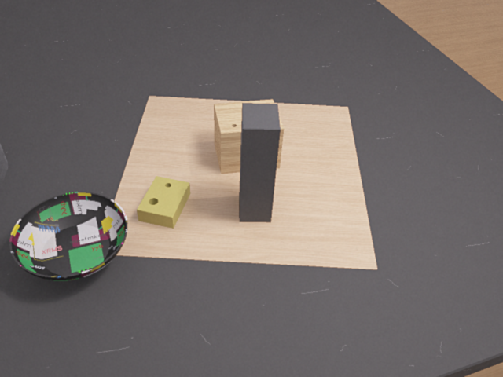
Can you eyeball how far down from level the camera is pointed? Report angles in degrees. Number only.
44
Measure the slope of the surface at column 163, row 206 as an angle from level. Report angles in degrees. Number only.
0
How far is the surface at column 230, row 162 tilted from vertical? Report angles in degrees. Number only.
0
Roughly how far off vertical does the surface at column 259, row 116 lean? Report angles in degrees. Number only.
90
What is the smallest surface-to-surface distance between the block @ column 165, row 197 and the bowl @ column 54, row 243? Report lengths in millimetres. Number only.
25
